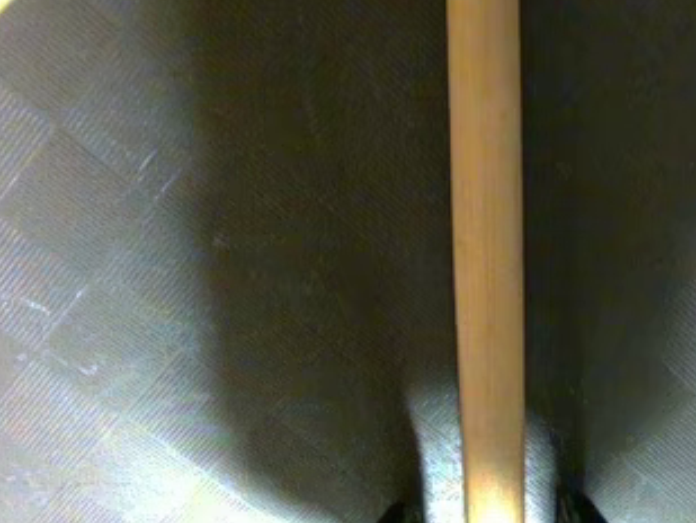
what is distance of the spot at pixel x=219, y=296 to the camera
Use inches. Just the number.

3.5

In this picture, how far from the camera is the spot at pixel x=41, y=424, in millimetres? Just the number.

98

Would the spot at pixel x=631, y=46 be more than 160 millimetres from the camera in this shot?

Nope

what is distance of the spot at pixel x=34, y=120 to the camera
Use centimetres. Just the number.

8.5

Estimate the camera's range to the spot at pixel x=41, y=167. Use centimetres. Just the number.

8.6

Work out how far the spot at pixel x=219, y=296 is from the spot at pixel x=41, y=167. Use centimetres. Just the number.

2.3

